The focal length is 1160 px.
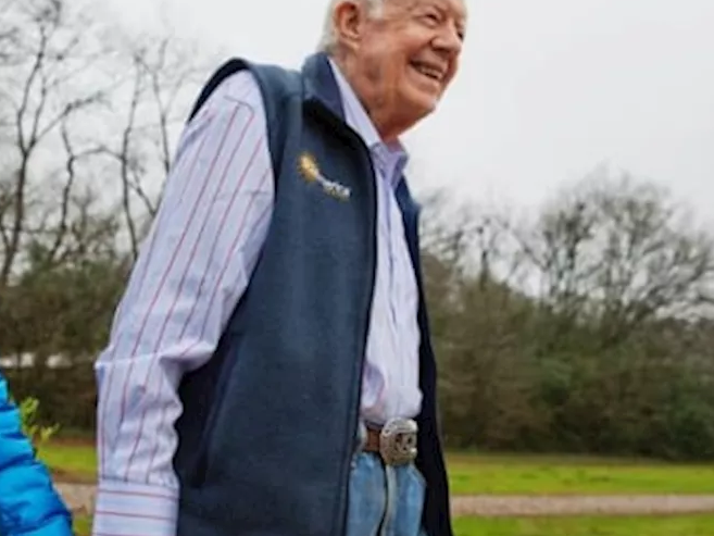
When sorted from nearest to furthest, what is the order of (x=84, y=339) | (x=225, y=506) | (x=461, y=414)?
1. (x=225, y=506)
2. (x=84, y=339)
3. (x=461, y=414)

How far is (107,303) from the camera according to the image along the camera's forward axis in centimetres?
2094

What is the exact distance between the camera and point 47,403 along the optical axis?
19.7 m

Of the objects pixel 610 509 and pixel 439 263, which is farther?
pixel 439 263

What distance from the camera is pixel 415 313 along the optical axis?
255cm

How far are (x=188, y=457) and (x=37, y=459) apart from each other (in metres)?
0.34

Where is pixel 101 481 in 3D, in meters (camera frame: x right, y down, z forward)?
(-0.45, 0.37, 2.01)

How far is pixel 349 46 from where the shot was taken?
257 cm

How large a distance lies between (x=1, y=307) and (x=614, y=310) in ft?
77.7

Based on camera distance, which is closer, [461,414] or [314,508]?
[314,508]

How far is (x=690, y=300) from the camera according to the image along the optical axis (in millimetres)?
39797

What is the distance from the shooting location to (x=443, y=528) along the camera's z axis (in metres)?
2.59

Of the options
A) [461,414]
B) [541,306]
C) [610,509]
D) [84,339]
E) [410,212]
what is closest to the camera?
[410,212]

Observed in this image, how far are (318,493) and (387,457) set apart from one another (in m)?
0.25

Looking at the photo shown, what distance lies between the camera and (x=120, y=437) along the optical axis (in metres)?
2.03

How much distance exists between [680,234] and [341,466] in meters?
40.1

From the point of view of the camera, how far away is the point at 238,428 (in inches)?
80.9

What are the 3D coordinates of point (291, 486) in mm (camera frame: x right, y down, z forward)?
(-116, 386, 2057)

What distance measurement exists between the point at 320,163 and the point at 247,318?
0.37m

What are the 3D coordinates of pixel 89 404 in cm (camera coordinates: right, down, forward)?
(-458, 235, 1969)

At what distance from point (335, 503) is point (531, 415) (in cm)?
2936

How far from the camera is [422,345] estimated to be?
8.54 feet

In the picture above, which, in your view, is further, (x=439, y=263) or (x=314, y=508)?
(x=439, y=263)
